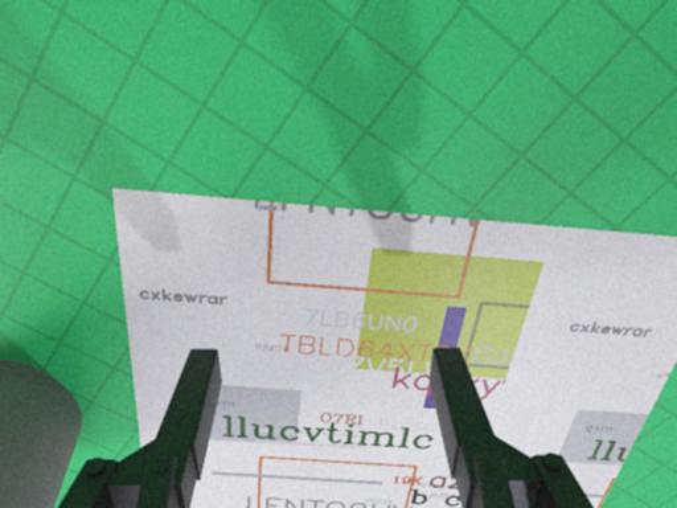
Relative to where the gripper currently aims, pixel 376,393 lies 20 mm to the right and 44 mm down.
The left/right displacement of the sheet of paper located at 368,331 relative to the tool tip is 16 mm to the right.
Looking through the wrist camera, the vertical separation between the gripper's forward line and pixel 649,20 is 96 mm up.
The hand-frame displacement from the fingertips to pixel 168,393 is 63 mm to the left, 44 mm down and 34 mm forward.
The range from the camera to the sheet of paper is 213 mm.
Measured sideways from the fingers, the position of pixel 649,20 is 91 mm to the right.
